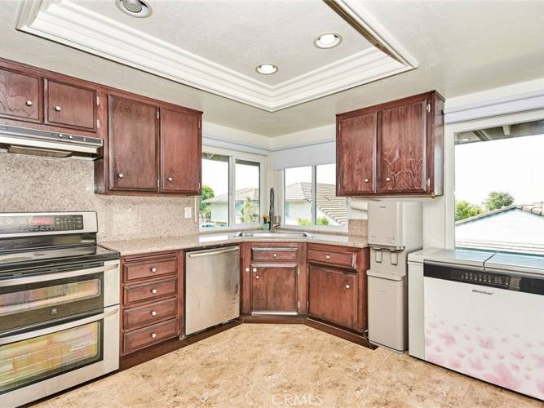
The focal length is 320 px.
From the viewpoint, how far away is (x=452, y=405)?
1.99 m

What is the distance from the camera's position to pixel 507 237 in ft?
8.95

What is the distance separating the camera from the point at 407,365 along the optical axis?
97.1 inches

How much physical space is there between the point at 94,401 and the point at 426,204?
9.84 feet

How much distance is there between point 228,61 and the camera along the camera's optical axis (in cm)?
238

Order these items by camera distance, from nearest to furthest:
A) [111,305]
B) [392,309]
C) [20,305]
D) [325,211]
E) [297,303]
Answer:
[20,305] → [111,305] → [392,309] → [297,303] → [325,211]

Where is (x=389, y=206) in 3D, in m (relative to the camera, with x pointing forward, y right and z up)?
(2.74, 0.98, -0.02)

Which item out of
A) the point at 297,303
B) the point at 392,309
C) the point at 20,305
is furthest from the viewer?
the point at 297,303

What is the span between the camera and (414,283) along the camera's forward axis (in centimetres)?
257

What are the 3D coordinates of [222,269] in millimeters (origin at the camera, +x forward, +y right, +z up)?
(3066, -474, -622)

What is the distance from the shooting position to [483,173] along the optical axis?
2.85 meters

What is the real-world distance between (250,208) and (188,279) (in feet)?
5.59

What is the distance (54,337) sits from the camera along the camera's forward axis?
2.00m

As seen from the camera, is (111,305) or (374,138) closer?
(111,305)

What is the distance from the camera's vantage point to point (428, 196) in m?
2.86

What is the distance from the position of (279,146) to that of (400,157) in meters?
1.82

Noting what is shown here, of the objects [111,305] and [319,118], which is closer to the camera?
[111,305]

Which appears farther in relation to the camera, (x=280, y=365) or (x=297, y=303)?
(x=297, y=303)

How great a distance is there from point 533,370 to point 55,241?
3.37 meters

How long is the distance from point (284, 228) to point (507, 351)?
264 centimetres

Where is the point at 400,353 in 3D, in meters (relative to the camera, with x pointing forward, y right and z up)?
(2.66, 1.04, -1.21)

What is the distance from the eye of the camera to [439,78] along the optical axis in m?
2.46

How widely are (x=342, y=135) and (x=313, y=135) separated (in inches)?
29.1
